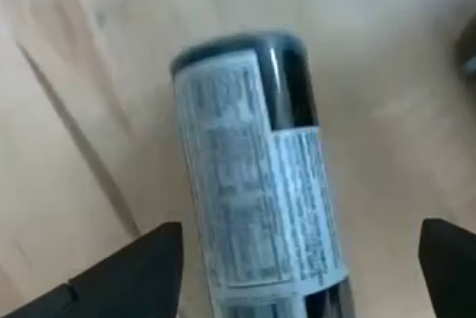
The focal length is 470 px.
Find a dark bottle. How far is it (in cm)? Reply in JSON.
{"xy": [264, 219], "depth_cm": 10.3}
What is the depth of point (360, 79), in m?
0.15
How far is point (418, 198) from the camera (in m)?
0.15
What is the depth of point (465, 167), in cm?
15.0
